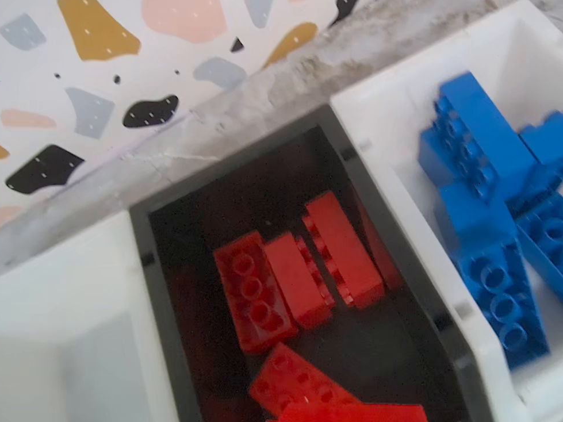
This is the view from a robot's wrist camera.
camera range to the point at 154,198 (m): 0.22
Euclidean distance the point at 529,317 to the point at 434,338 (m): 0.07
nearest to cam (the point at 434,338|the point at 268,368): point at 434,338
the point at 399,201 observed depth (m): 0.18
